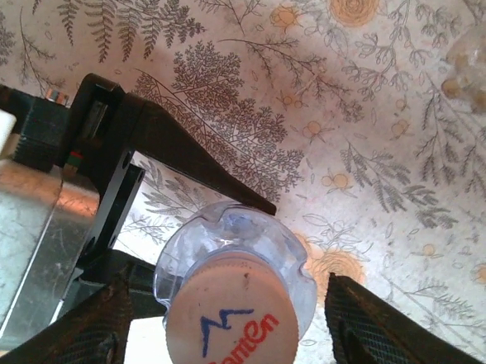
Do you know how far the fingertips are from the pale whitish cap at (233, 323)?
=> 0.011 m.
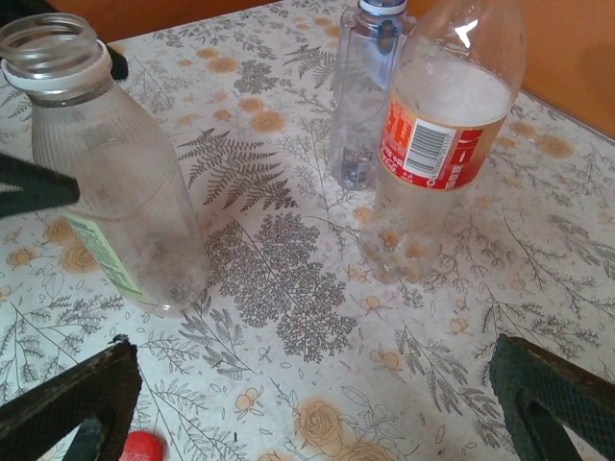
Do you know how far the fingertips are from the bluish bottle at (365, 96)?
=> 0.244 m.
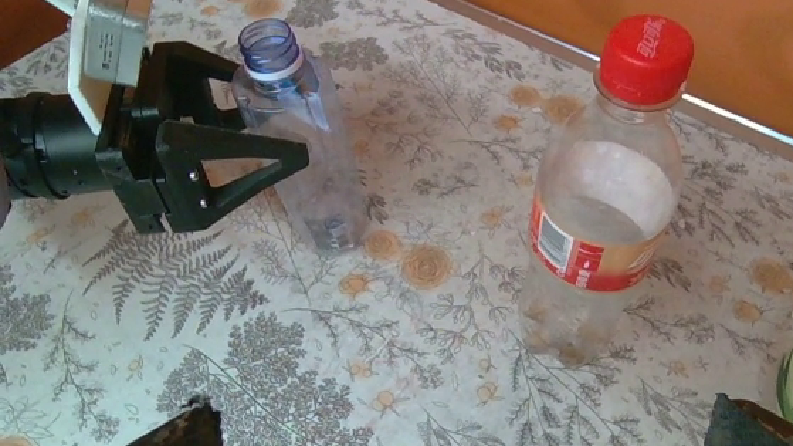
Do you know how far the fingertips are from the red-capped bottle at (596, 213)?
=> 0.154 m.
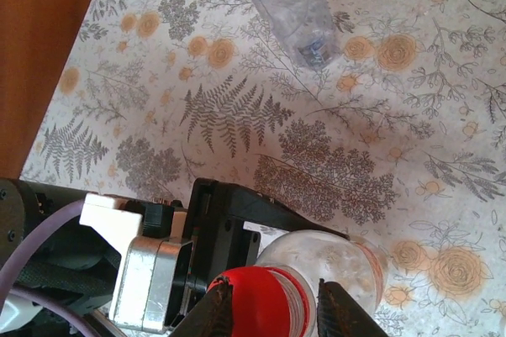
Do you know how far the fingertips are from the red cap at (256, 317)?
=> 0.008 m.
